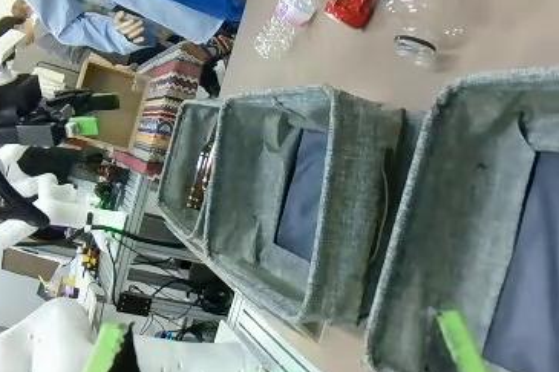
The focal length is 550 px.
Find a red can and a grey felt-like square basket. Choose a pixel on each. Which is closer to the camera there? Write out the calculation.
Red can: at (354, 5), depth: about 65.3 cm
Grey felt-like square basket: at (262, 124), depth: about 74.7 cm
Compare the depths: 65.3 < 74.7
Closer to the camera: red can
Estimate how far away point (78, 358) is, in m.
0.888
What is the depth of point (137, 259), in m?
2.421
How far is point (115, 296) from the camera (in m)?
2.400
